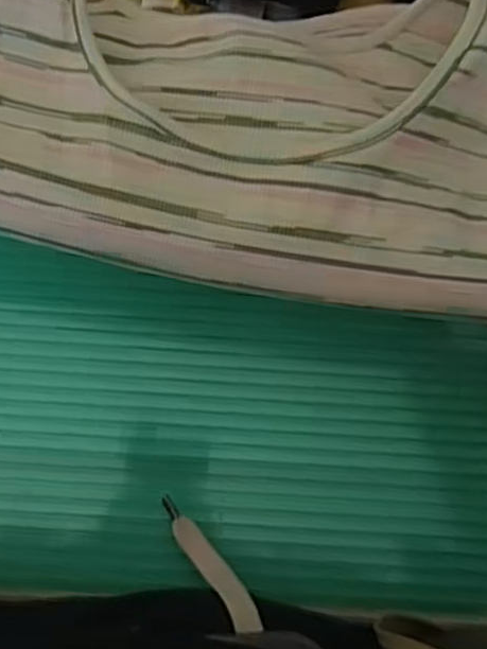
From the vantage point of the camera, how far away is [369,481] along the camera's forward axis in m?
0.691

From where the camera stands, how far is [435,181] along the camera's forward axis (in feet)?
1.261

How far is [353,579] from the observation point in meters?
0.669

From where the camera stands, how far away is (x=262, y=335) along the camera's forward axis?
0.717 metres

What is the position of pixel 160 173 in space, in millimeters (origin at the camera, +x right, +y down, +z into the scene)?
(-42, -75, 346)

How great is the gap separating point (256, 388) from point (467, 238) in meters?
0.377

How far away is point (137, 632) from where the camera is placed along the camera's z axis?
427mm

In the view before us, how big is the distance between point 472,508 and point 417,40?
40.4 cm

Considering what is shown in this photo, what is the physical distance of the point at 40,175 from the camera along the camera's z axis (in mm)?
332

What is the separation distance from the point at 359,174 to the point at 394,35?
103 millimetres

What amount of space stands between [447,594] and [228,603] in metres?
0.272

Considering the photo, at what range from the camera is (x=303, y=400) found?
2.354ft

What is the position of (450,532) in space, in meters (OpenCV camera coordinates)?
(0.173, 0.178, 0.651)

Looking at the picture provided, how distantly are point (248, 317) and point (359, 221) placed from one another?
1.180 ft

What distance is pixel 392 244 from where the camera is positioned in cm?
36.7

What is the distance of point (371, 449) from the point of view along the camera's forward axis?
27.36 inches

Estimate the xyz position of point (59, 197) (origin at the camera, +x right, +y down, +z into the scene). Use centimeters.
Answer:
(-9.0, -6.2, 33.6)
